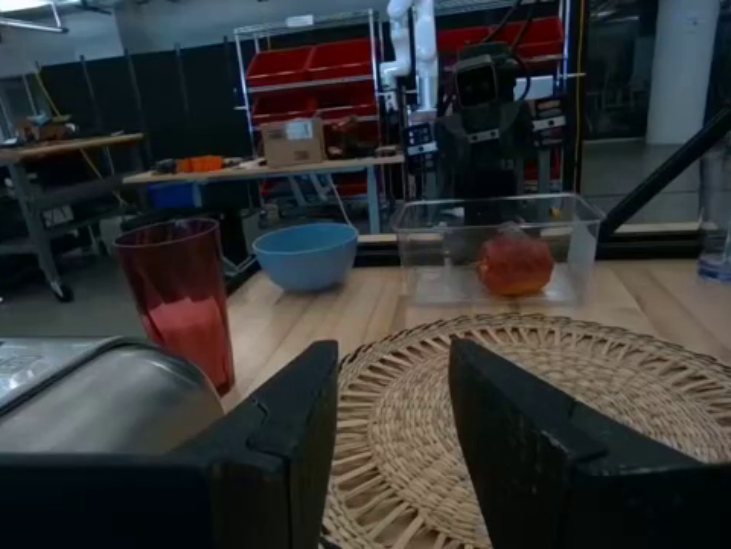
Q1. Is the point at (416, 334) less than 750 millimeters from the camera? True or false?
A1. True.

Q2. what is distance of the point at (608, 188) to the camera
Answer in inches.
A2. 183.2 inches.

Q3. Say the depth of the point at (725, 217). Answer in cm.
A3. 59.0 centimeters.

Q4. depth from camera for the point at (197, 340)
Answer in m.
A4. 0.434 meters.

